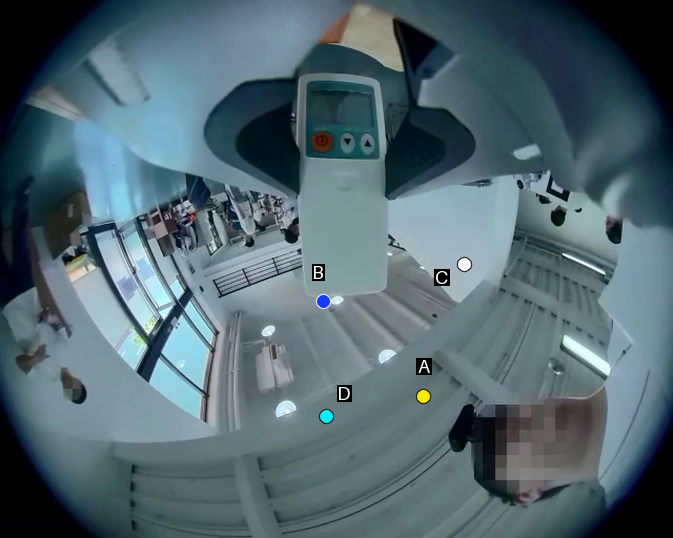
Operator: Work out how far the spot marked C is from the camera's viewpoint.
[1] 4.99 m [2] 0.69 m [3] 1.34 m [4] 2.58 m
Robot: 4
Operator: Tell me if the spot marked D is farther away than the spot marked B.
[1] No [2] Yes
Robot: 1
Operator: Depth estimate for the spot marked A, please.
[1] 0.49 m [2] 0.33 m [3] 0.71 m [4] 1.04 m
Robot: 4
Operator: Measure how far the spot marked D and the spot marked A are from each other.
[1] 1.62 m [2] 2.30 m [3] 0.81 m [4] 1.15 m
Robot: 3
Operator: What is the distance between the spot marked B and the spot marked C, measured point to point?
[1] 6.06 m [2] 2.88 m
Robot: 1
